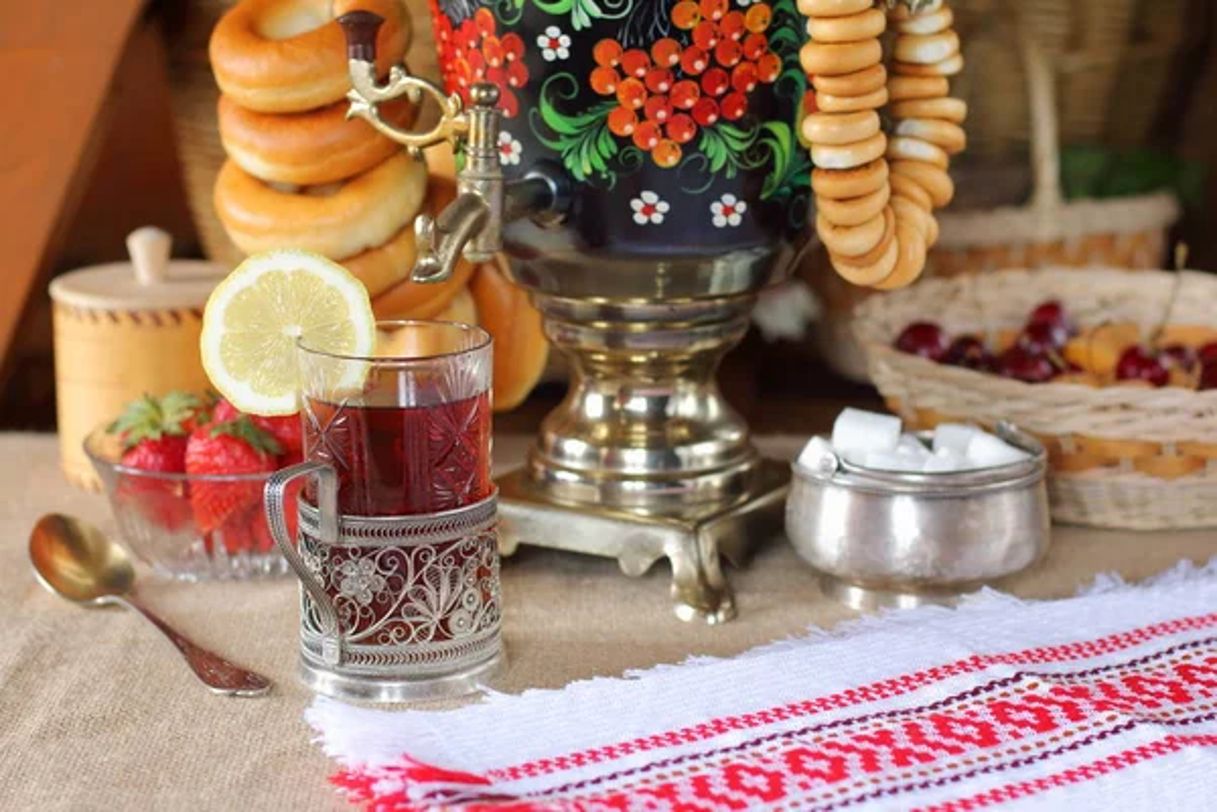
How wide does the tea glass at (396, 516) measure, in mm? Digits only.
80
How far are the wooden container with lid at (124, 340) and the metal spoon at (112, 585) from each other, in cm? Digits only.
15.8
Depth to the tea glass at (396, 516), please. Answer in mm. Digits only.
867
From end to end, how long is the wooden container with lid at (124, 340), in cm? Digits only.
11.4
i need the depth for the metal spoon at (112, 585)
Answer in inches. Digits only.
38.6
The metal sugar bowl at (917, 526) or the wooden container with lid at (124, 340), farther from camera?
wooden container with lid
